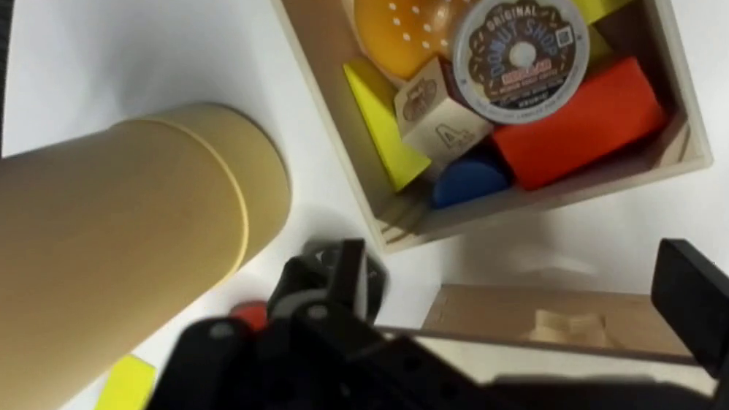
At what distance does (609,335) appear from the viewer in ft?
0.749

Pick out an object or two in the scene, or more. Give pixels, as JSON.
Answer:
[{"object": "lid", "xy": [491, 356]}]

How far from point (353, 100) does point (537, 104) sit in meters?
0.082

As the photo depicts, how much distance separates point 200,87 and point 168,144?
0.072m

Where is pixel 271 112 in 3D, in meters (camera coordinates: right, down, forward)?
(-0.050, -0.050, 0.296)

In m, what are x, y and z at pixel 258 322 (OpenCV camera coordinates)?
(-0.062, 0.070, 0.324)

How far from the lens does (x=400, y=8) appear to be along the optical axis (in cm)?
23.2

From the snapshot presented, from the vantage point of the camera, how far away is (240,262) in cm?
27.9

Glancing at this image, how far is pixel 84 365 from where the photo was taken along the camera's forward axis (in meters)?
0.189

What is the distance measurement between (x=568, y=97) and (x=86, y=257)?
0.178 m

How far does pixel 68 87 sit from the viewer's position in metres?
0.337

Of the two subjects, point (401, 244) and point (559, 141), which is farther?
point (401, 244)

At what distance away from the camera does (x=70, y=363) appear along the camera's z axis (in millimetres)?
182

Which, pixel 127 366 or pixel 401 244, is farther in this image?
pixel 127 366

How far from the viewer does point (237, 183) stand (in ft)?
0.855

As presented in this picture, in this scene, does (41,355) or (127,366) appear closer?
(41,355)

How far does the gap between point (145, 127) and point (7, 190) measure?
0.077 metres

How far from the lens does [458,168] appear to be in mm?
236
